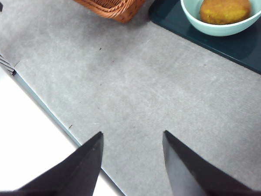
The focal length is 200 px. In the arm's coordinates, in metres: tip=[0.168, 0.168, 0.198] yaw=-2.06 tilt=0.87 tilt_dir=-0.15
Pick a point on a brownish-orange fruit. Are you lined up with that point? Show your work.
Brownish-orange fruit: at (224, 7)
Where the gripper would land, going straight down: (177, 162)
Error right in the picture ≈ 0.091 m
Error up in the picture ≈ 0.201 m
Picture right, in the arm's axes = (cos(yaw), sin(yaw)) = (cos(-2.06), sin(-2.06)) = (-0.470, -0.883)
Picture up, in the arm's axes = (-sin(yaw), cos(yaw)) = (0.883, -0.470)
Move = error right × picture right + error up × picture up = 0.091 × (-0.470, -0.883) + 0.201 × (0.883, -0.470) = (0.135, -0.175) m
New position = tip + move = (0.168, 0.168) + (0.135, -0.175) = (0.303, -0.007) m
Distance to move = √(0.135² + (-0.175)²) = 0.221 m
Lined up (within 0.02 m)? 0.221 ≥ 0.02, so no
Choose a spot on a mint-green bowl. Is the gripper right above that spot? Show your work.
Mint-green bowl: at (190, 6)
Where the gripper would land, going straight down: (177, 162)
Error right in the picture ≈ 0.046 m
Error up in the picture ≈ 0.228 m
Picture right, in the arm's axes = (cos(yaw), sin(yaw)) = (cos(-2.06), sin(-2.06)) = (-0.470, -0.883)
Picture up, in the arm's axes = (-sin(yaw), cos(yaw)) = (0.883, -0.470)
Move = error right × picture right + error up × picture up = 0.046 × (-0.470, -0.883) + 0.228 × (0.883, -0.470) = (0.180, -0.148) m
New position = tip + move = (0.168, 0.168) + (0.180, -0.148) = (0.348, 0.020) m
Distance to move = √(0.180² + (-0.148)²) = 0.233 m
Lined up (within 0.02 m)? 0.233 ≥ 0.02, so no
